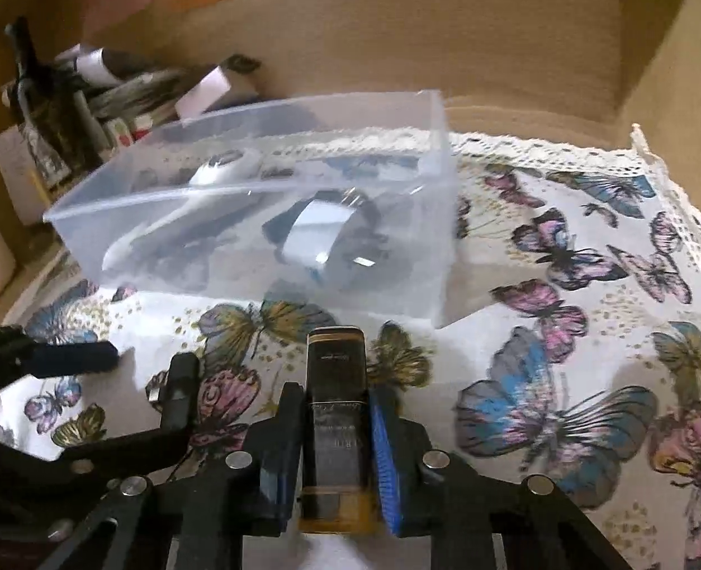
the spot at (244,169) distance to camera - 250 millimetres
camera depth of the dark gold-capped rectangular bottle at pixel (336,388) - 113 millimetres
the spot at (133,122) distance to camera - 294 millimetres
camera depth of the spot at (486,305) - 167 millimetres
closer one (the spot at (545,146), the spot at (247,244)) - the spot at (247,244)
the spot at (216,161) distance from lens - 251 millimetres
